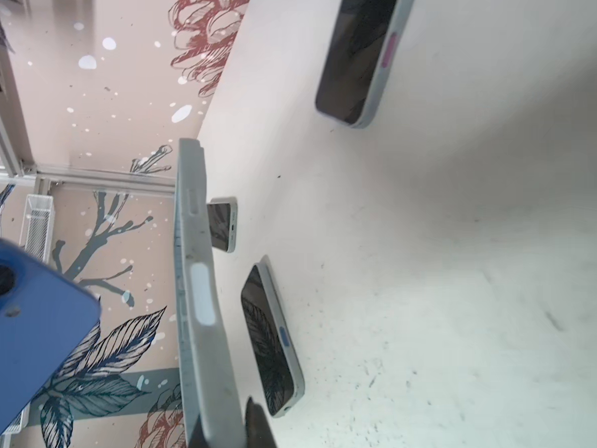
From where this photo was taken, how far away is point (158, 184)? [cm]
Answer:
~90.4 centimeters
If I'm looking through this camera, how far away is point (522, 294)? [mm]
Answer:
~182 millimeters
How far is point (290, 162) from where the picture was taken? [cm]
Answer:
~37.8 centimeters
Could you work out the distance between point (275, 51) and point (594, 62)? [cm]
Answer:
~32.8 centimeters
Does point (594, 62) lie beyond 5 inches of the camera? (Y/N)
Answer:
Y
